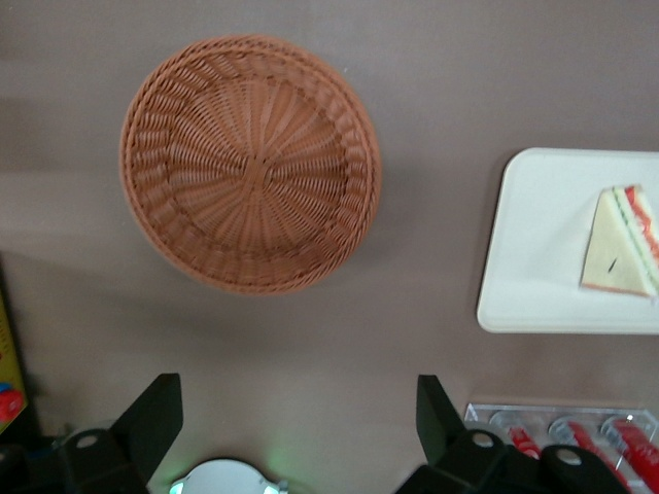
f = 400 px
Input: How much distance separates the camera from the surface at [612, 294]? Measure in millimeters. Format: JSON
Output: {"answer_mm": 581}
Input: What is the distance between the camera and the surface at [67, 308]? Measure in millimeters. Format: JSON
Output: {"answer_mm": 568}
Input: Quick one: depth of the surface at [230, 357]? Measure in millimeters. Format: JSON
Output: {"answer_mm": 608}
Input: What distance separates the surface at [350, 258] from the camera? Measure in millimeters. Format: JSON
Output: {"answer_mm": 552}
